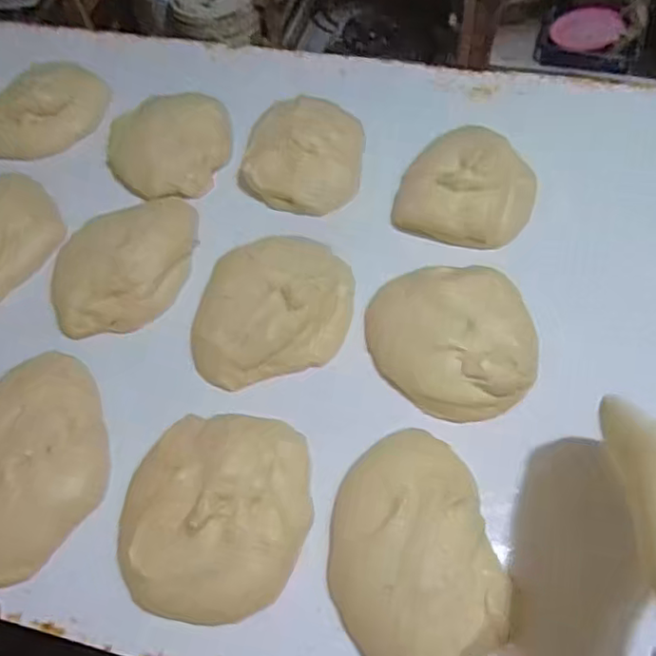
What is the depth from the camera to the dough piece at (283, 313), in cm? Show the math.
Edge pixels: (194, 316), (352, 315)
Physical size parallel to the image plane ≈ 21.2 cm
Apparent size = √((352 − 194)² + (316 − 315)²) = 158 px
Focal length ≈ 590 px
Distance = focal length × physical size / apparent size = 590 × 21.2 / 158 = 79.2 cm
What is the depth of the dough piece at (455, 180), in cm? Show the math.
Edge pixels: (398, 188), (537, 187)
Physical size parallel to the image plane ≈ 20.4 cm
Apparent size = √((537 − 398)² + (188 − 187)²) = 139 px
Distance = focal length × physical size / apparent size = 590 × 20.4 / 139 = 86.6 cm
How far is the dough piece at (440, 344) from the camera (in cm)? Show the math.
Edge pixels: (366, 344), (538, 344)
Physical size parallel to the image plane ≈ 21.7 cm
Apparent size = 538 − 366 = 172 px
Distance = focal length × physical size / apparent size = 590 × 21.7 / 172 = 74.4 cm
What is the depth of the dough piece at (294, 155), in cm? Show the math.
Edge pixels: (242, 158), (362, 158)
Physical size parallel to the image plane ≈ 19.1 cm
Apparent size = 362 − 242 = 120 px
Distance = focal length × physical size / apparent size = 590 × 19.1 / 120 = 93.9 cm
